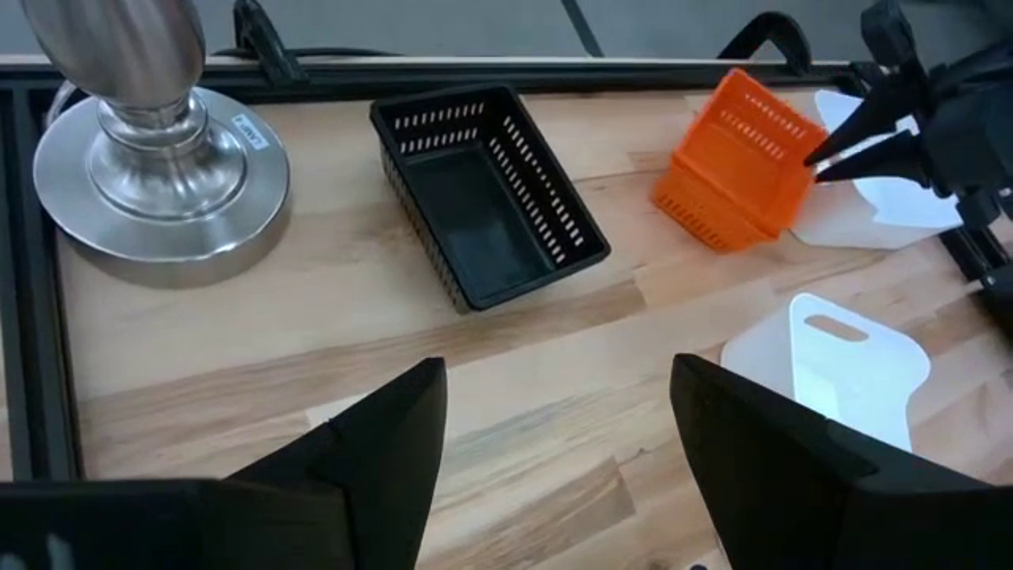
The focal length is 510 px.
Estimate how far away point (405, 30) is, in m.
1.578
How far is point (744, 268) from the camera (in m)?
0.488
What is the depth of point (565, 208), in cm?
36.8
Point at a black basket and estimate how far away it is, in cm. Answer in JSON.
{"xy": [508, 230], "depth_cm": 40.1}
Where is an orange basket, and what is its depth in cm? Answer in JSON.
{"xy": [719, 203], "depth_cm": 43.4}
